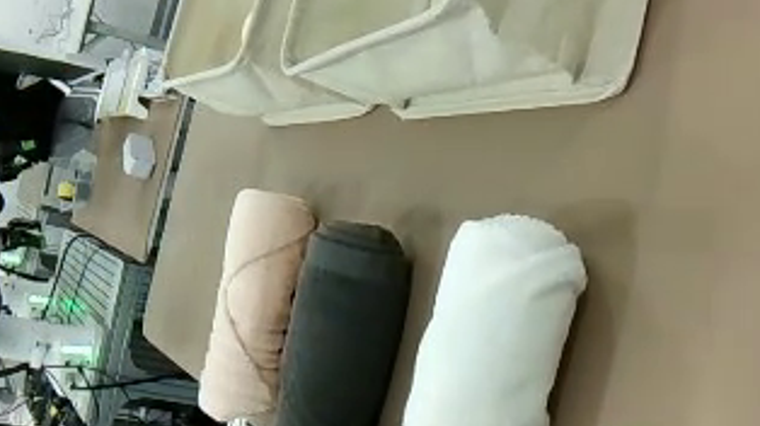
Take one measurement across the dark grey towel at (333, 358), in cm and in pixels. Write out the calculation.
Physical size ≈ 7.9 cm
Opposite edges: (287, 350), (391, 370)
Apparent size = sqrt((391 - 287)^2 + (370 - 350)^2) = 106 px
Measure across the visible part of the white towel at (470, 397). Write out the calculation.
Physical size ≈ 7.8 cm
Opposite edges: (413, 385), (547, 415)
Apparent size = sqrt((547 - 413)^2 + (415 - 385)^2) = 137 px
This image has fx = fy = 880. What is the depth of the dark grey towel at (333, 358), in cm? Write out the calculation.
Depth = focal length * physical size / apparent size = 880 * 7.9 / 106 = 65.6 cm
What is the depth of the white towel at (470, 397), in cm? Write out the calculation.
Depth = focal length * physical size / apparent size = 880 * 7.8 / 137 = 50.1 cm
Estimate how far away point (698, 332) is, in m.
0.430
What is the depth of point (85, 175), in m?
2.793
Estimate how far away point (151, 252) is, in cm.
202.5
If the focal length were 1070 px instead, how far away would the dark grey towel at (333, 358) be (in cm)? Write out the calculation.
Depth = focal length * physical size / apparent size = 1070 * 7.9 / 106 = 79.7 cm
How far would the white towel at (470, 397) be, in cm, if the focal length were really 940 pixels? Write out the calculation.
Depth = focal length * physical size / apparent size = 940 * 7.8 / 137 = 53.5 cm
